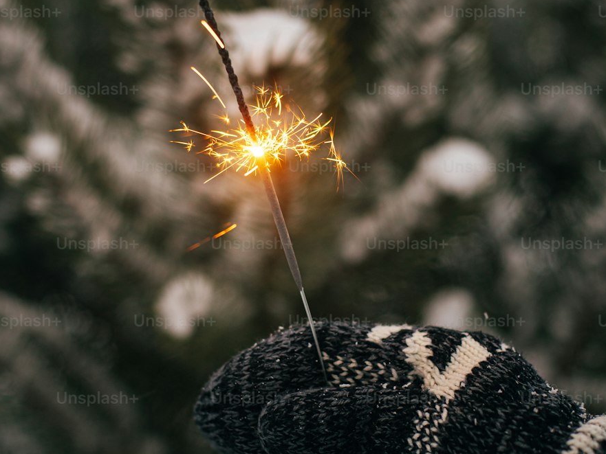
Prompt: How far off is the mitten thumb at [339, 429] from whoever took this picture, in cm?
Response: Approximately 29.8 centimetres.

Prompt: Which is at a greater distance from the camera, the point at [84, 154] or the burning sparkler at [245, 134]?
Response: That's the point at [84, 154].

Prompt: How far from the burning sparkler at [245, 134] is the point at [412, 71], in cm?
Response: 18.7 centimetres

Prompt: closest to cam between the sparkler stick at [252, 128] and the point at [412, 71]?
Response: The sparkler stick at [252, 128] is nearer the lens.

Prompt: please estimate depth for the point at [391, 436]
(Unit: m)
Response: Depth: 0.310 metres.

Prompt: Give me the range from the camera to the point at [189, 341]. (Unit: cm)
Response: Its depth is about 45.6 centimetres.

